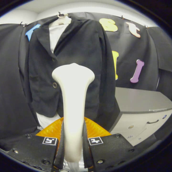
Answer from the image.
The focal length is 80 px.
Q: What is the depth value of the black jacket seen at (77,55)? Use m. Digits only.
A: 0.276
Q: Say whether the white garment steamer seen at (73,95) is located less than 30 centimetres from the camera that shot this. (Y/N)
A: Y
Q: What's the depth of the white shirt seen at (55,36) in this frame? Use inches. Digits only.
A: 10.3
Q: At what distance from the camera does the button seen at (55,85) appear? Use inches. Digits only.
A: 11.5
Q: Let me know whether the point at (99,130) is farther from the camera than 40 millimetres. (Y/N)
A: Y
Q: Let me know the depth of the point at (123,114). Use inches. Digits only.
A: 10.3
